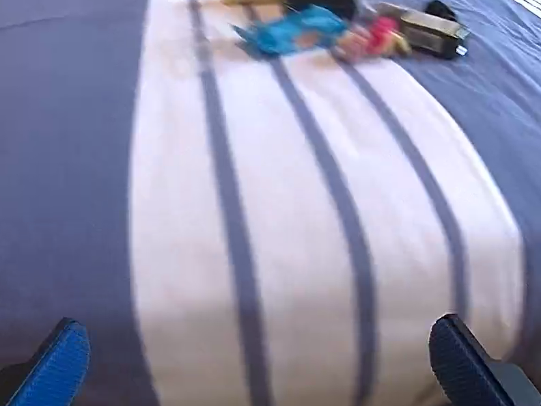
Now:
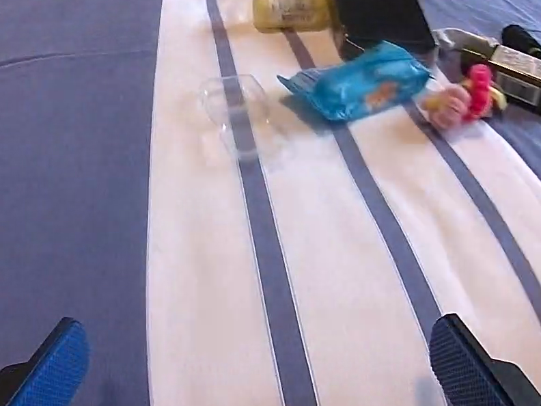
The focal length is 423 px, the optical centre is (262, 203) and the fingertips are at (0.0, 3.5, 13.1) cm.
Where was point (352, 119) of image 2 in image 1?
[283, 52]
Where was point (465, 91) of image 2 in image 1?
[369, 33]
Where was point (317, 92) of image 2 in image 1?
[259, 35]
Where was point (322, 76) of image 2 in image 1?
[263, 26]
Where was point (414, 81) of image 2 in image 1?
[334, 31]
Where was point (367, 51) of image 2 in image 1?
[299, 12]
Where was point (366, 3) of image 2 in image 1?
out of view
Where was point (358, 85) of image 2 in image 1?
[288, 30]
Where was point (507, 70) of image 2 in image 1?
[413, 24]
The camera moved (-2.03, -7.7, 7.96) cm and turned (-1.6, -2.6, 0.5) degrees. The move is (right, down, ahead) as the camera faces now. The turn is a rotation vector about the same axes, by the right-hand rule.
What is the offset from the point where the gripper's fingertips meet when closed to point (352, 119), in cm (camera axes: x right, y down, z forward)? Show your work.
Match in image 1: (283, 52)
Lens distortion: too large to triangulate
Depth by eye ≈ 22.9 cm
Right of the camera ≈ 5.0 cm
Down from the camera ≈ -4.7 cm
Offset = (right, down, depth) − fingertips = (5.0, -4.7, 22.9) − (0.0, 3.5, 13.1) = (5.0, -8.2, 9.8) cm
Between the fingers? no
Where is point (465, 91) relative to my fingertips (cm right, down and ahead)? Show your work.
Match in image 1: (369, 33)
Lens distortion: too large to triangulate
Depth by eye ≈ 20.9 cm
Right of the camera ≈ 11.2 cm
Down from the camera ≈ -6.1 cm
Offset = (right, down, depth) − fingertips = (11.2, -6.1, 20.9) − (0.0, 3.5, 13.1) = (11.2, -9.6, 7.8) cm
Between the fingers? no
